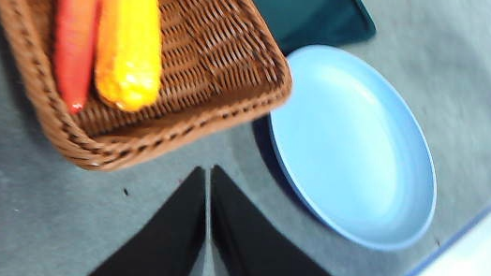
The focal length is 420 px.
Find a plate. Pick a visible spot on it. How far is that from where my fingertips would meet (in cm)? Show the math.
Where the fingertips would meet: pixel (212, 177), depth ≈ 12.3 cm
Plate: pixel (354, 158), depth ≈ 42.5 cm
Ahead = object depth − fingertip depth = 42.5 − 12.3 = 30.2 cm
Right of the fingertips ≈ 14.4 cm
Down from the fingertips ≈ 5.3 cm
Straight-line distance = √(ahead² + right² + down²) = √(30.2² + 14.4² + 5.3²) = 33.9 cm
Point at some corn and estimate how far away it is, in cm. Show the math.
Position in the image: (129, 39)
Edge pixels: (98, 33), (160, 37)
Size in pixels = √((160 − 98)² + (37 − 33)²) = 62 px
Physical size ≈ 4.4 cm
Depth = focal length × physical size ÷ size in pixels = 420 × 4.4 ÷ 62 = 29.8 cm
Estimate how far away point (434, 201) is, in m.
0.409
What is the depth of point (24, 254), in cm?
25.4
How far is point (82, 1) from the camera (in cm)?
30.8
